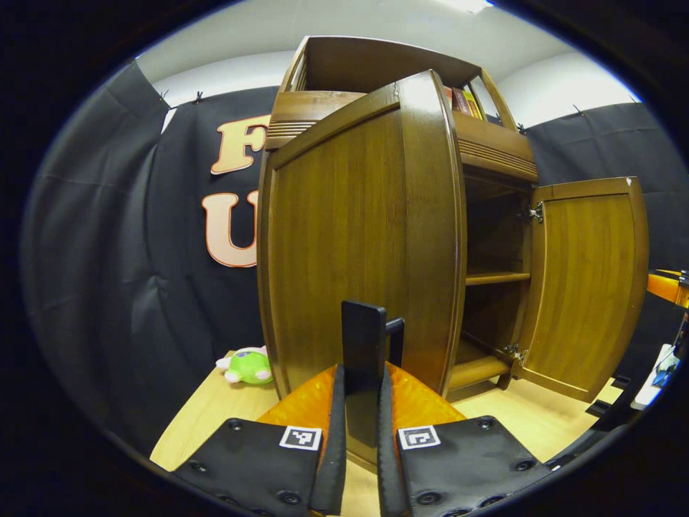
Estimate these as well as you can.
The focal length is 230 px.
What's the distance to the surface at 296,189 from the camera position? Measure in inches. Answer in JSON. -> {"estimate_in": 10.4}
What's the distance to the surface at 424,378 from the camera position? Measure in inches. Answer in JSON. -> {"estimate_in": 4.9}
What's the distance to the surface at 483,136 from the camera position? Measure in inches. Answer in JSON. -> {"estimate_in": 13.5}
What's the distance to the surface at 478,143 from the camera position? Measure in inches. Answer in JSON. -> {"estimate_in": 13.4}
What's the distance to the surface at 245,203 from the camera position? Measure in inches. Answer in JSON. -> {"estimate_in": 31.1}
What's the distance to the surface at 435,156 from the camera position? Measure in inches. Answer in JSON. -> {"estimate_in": 4.7}
